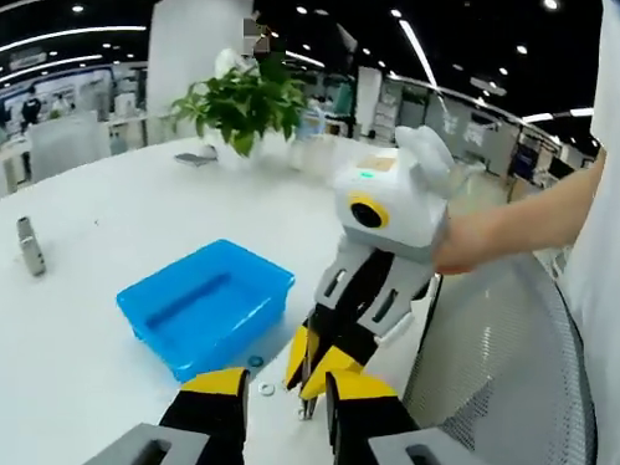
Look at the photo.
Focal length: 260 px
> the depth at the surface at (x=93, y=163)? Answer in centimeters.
72.3 cm
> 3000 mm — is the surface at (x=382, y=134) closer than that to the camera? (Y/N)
N
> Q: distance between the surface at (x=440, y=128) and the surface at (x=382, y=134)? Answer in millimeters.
1212 mm
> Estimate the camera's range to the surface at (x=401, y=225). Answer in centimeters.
16.0 cm
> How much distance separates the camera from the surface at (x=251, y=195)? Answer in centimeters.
61.1 cm
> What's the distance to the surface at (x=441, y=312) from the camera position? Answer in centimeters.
34.1 cm
